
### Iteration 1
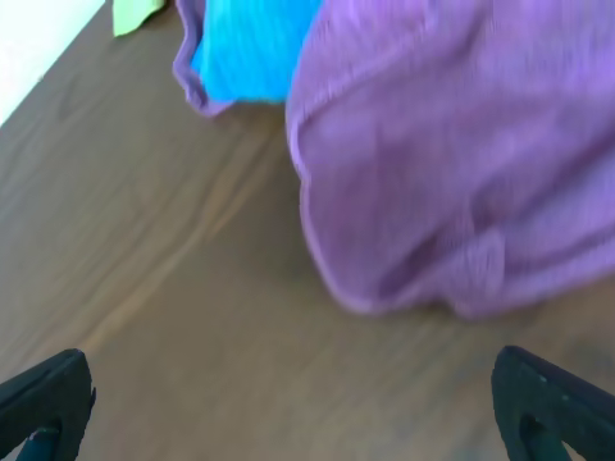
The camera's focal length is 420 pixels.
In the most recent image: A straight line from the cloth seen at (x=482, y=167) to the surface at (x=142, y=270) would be 232 mm long.
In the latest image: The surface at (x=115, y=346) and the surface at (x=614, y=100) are 313 mm apart.

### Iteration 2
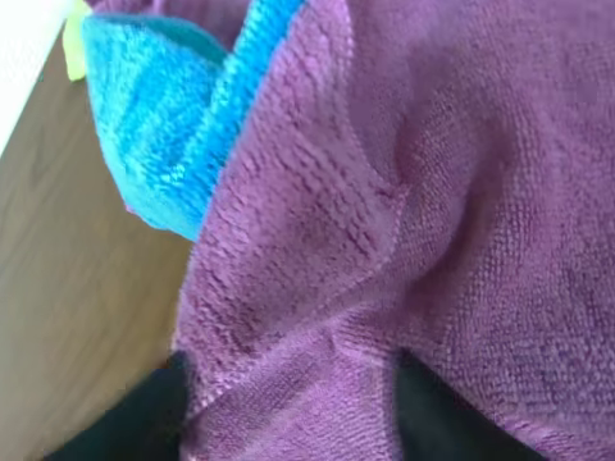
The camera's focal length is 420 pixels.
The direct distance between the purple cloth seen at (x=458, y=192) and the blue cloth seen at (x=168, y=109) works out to 93 mm.
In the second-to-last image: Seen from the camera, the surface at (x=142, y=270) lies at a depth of 296 mm.
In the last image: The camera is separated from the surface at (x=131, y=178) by 137 mm.
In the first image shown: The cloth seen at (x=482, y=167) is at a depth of 195 mm.
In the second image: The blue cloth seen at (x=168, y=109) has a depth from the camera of 134 mm.
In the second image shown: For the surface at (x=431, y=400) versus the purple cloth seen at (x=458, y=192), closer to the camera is the surface at (x=431, y=400).
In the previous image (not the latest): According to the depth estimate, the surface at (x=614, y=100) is 179 mm from the camera.
